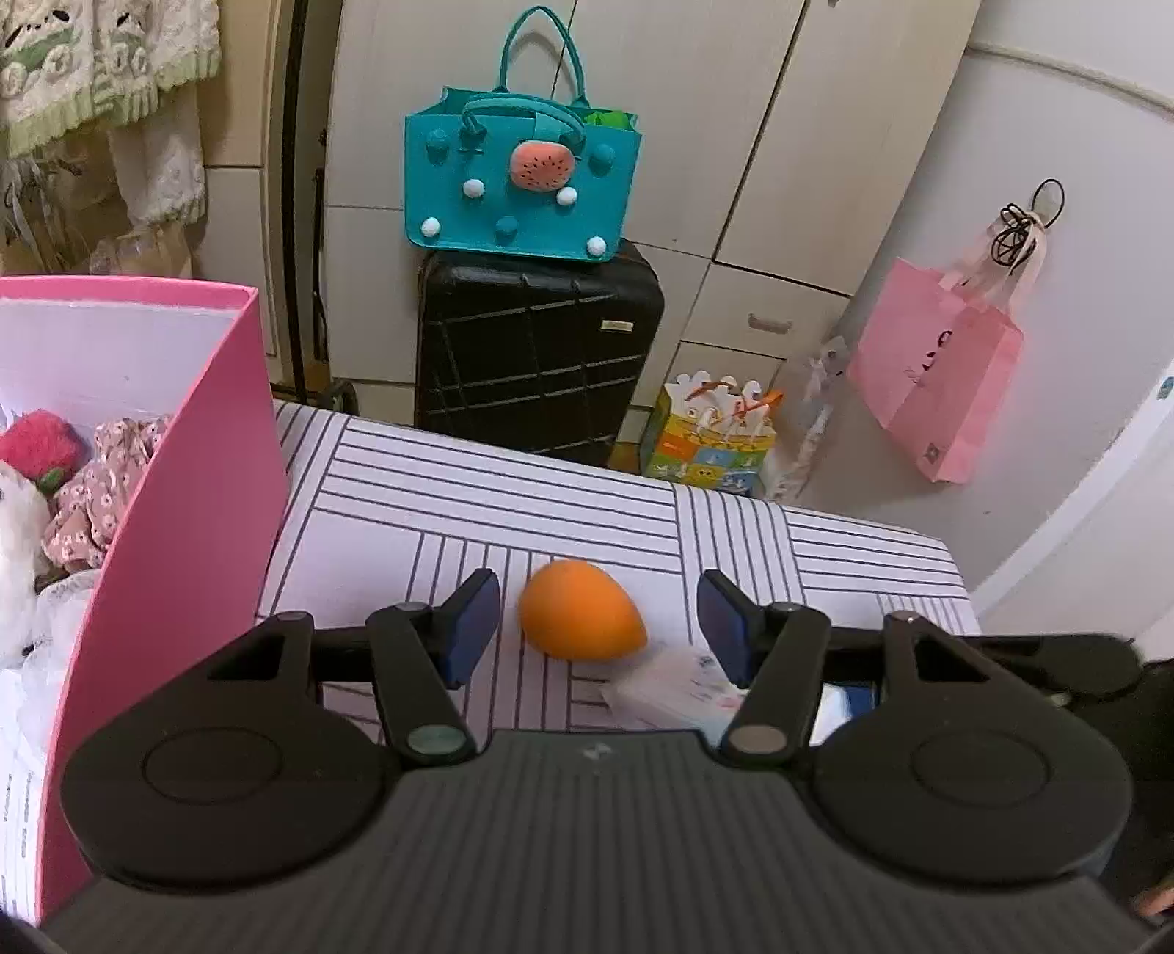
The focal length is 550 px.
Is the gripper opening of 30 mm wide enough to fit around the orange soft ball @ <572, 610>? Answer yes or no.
no
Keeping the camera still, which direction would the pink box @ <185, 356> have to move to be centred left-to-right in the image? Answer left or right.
right
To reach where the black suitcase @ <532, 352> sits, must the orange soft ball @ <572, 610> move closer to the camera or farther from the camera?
farther
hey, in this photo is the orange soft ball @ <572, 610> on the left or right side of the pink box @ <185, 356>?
right
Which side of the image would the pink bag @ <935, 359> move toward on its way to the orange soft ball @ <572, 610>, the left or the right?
left
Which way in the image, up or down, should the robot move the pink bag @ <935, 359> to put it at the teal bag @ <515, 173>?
up
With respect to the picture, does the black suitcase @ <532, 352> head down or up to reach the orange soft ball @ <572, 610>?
down
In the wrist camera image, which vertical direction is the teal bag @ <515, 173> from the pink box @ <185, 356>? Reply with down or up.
up
